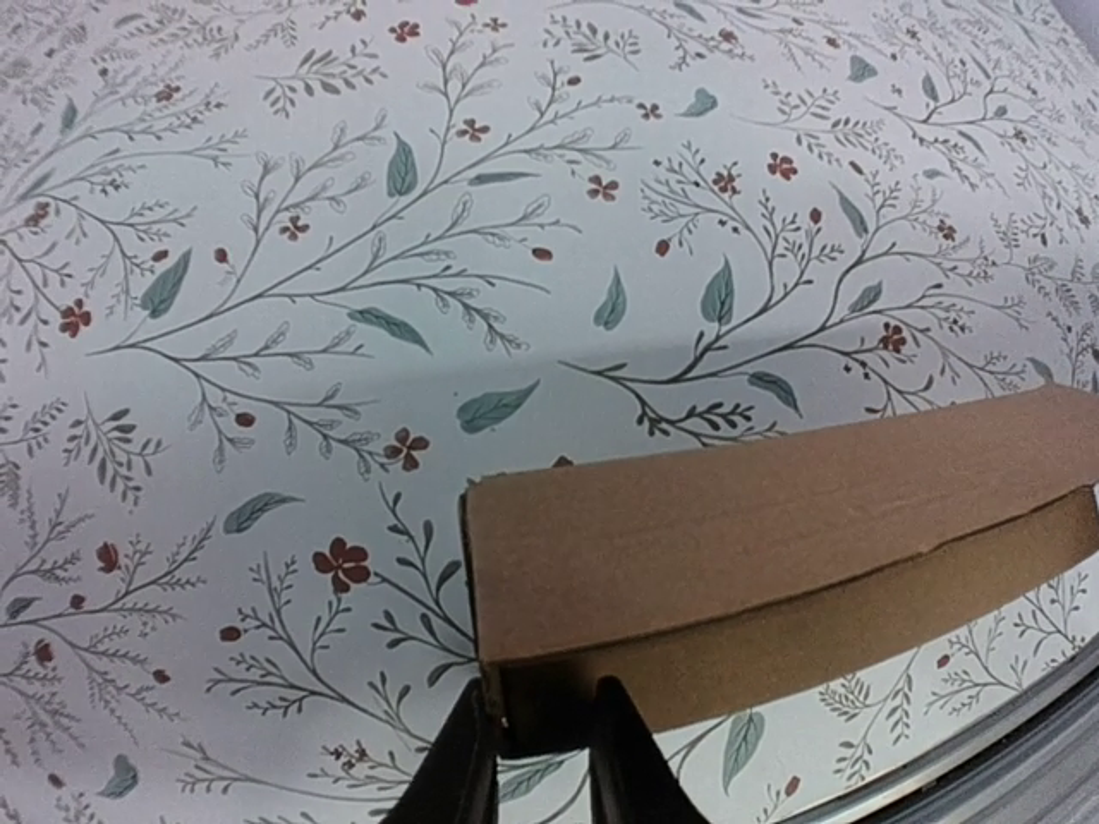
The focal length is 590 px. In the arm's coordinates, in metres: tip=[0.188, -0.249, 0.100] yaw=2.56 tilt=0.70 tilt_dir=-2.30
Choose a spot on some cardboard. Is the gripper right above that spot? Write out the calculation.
Cardboard: at (727, 579)
Going straight down, the gripper lands at: (545, 706)
Gap right in the picture ≈ 0.033 m
Gap up in the picture ≈ 0.022 m
Picture right, in the arm's axes = (cos(yaw), sin(yaw)) = (cos(2.56), sin(2.56)) = (-0.836, 0.549)
Picture up, in the arm's axes = (-sin(yaw), cos(yaw)) = (-0.549, -0.836)
Move = gap right * picture right + gap up * picture up = 0.033 * (-0.836, 0.549) + 0.022 * (-0.549, -0.836) = (-0.040, 0.000) m
Target = tip + move = (0.188, -0.249) + (-0.040, 0.000) = (0.148, -0.249) m
Distance to move = sqrt((-0.040)^2 + 0.000^2) = 0.040 m
Lined up (within 0.02 m)? 0.040 >= 0.02, so no
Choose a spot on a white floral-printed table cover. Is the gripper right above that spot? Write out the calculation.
White floral-printed table cover: at (346, 258)
Going straight down, the gripper lands at: (545, 706)
Gap right in the picture ≈ -0.067 m
Gap up in the picture ≈ 0.137 m
Picture right, in the arm's axes = (cos(yaw), sin(yaw)) = (cos(2.56), sin(2.56)) = (-0.836, 0.549)
Picture up, in the arm's axes = (-sin(yaw), cos(yaw)) = (-0.549, -0.836)
Move = gap right * picture right + gap up * picture up = -0.067 * (-0.836, 0.549) + 0.137 * (-0.549, -0.836) = (-0.019, -0.151) m
Target = tip + move = (0.188, -0.249) + (-0.019, -0.151) = (0.169, -0.400) m
Distance to move = sqrt((-0.019)^2 + (-0.151)^2) = 0.152 m
Lined up (within 0.02 m)? 0.152 >= 0.02, so no
